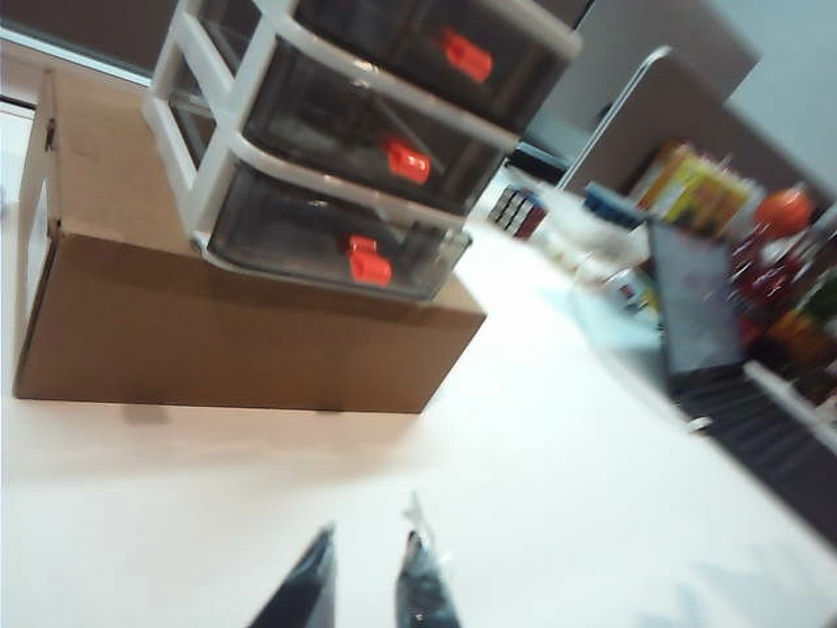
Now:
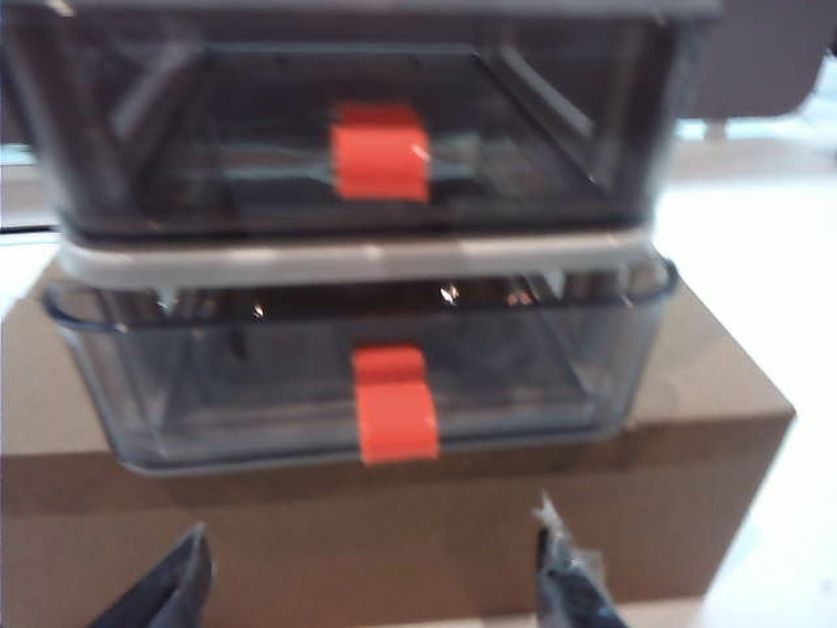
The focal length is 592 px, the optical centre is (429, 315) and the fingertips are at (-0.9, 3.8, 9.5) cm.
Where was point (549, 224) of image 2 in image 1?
[434, 205]
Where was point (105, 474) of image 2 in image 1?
[181, 270]
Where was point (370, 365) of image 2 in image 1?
[357, 243]
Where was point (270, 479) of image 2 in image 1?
[265, 293]
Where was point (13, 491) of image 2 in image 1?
[122, 267]
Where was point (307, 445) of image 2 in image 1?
[312, 272]
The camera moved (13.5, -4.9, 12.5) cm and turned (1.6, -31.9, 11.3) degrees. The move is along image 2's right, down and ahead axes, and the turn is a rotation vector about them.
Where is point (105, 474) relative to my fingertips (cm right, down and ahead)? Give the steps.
In image 1: (181, 270)
Lens distortion: small
Corrected for the turn = (181, 270) rotated by (-1.6, 31.9, -11.3) degrees = (521, 304)
Disparity in x = 521 − 105 = 416 px
Pixels from centre = 521 − 429 = 92 px
Depth = (focal length × move right − pixels from centre × move ahead) ÷ disparity = (592 × 13.5 − 92 × 12.5) ÷ 416 = (7992 − 1150) ÷ 416 = 6842 ÷ 416 = 16.4 cm
Right of the camera = (x − centre x) × depth ÷ focal length = (105 − 429) × 16.4 ÷ 592 = -9.0 cm
Down from the camera = (y − centre y) × depth ÷ focal length = (474 − 315) × 16.4 ÷ 592 = 4.4 cm
Offset = (right, down, depth) − fingertips = (-9.0, 4.4, 16.4) − (-0.9, 3.8, 9.5) = (-8.1, 0.6, 6.9) cm
Between the fingers? no
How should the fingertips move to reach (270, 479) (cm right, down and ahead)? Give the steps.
In image 1: (265, 293)
Lens distortion: small
Corrected for the turn = (265, 293) rotated by (-1.6, 31.9, -11.3) degrees = (602, 309)
Disparity in x = 602 − 270 = 332 px
Pixels from centre = 602 − 429 = 173 px
Depth = (focal length × move right − pixels from centre × move ahead) ÷ disparity = (592 × 13.5 − 173 × 12.5) ÷ 332 = (7992 − 2162.5) ÷ 332 = 5829.5 ÷ 332 = 17.6 cm
Right of the camera = (x − centre x) × depth ÷ focal length = (270 − 429) × 17.6 ÷ 592 = -4.7 cm
Down from the camera = (y − centre y) × depth ÷ focal length = (479 − 315) × 17.6 ÷ 592 = 4.9 cm
Offset = (right, down, depth) − fingertips = (-4.7, 4.9, 17.6) − (-0.9, 3.8, 9.5) = (-3.8, 1.1, 8.1) cm
Between the fingers? no
